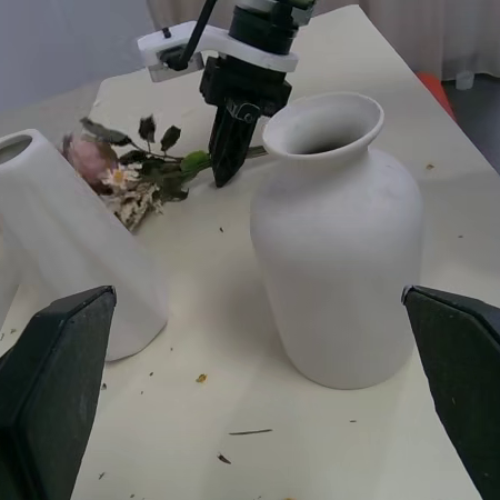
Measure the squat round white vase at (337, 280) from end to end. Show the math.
True size ≈ 14.4 cm
Opposite edges: (337, 93), (337, 388)
Size in pixels = 388 − 93 = 295 px
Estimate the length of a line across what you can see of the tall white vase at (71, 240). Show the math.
True size ≈ 6.1 cm
Opposite edges: (27, 280), (107, 210)
Size in pixels = √((107 − 27)² + (280 − 210)²) = 106 px
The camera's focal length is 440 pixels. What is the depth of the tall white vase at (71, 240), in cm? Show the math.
Depth = focal length × true size ÷ size in pixels = 440 × 6.1 ÷ 106 = 25.3 cm
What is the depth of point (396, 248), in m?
0.18
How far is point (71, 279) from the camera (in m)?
0.25
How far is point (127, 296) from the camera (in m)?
0.27
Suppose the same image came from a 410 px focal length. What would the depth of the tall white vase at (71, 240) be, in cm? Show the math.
Depth = focal length × true size ÷ size in pixels = 410 × 6.1 ÷ 106 = 23.6 cm
